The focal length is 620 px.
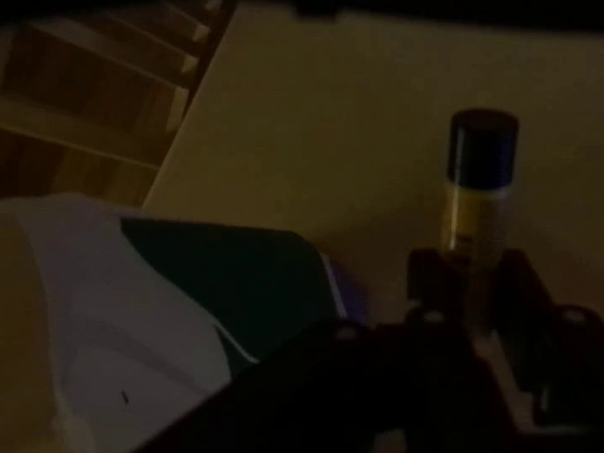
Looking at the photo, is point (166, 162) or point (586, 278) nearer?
point (586, 278)

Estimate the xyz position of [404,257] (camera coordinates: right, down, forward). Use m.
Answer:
(0.093, 0.028, 0.556)

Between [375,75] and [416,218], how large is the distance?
0.139 meters

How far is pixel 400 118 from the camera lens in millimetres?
563

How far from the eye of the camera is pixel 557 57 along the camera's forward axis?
0.512 meters

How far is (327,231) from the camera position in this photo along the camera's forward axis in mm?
587

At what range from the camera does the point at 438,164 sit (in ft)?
1.794

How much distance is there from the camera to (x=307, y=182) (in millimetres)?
598

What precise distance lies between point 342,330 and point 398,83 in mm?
477

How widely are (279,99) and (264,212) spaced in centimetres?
11.2

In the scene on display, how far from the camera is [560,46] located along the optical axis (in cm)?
51.2

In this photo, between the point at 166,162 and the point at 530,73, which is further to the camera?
the point at 166,162

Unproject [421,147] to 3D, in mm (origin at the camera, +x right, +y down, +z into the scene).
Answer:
(109, -72, 554)

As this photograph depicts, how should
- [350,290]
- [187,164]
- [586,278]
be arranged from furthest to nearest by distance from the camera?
[187,164], [350,290], [586,278]

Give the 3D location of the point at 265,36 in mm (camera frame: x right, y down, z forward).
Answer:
(-35, -188, 625)

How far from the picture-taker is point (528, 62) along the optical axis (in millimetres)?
521

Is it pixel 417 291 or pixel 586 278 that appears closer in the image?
pixel 417 291

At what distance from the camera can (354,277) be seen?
22.63 inches

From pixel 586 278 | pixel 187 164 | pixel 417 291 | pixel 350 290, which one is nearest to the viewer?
pixel 417 291

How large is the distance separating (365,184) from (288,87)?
0.415 ft

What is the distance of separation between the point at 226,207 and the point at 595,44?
0.372 meters

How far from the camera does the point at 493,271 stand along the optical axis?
16.2cm

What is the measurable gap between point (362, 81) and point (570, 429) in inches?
20.16
